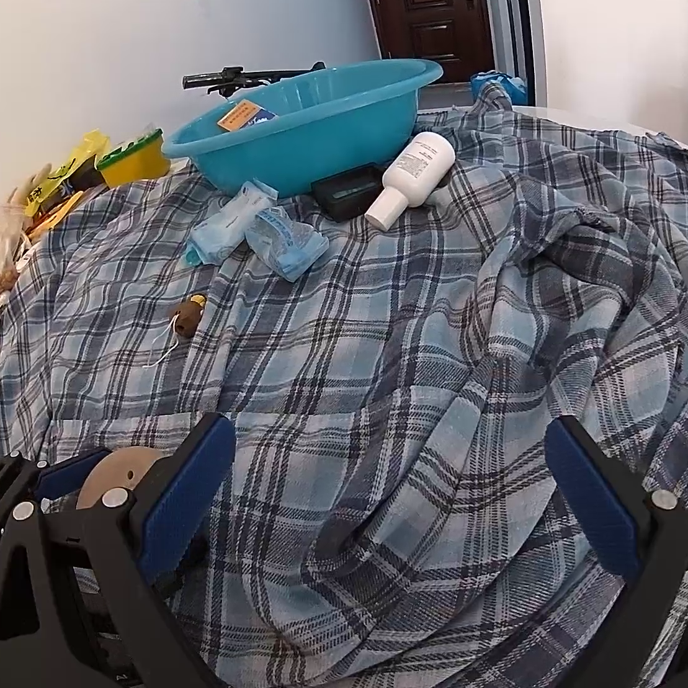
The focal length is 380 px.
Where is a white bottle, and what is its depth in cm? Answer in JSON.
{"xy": [427, 158], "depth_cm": 27.9}
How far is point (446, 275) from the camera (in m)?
0.243
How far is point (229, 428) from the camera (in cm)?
10.3
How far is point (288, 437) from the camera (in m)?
0.166
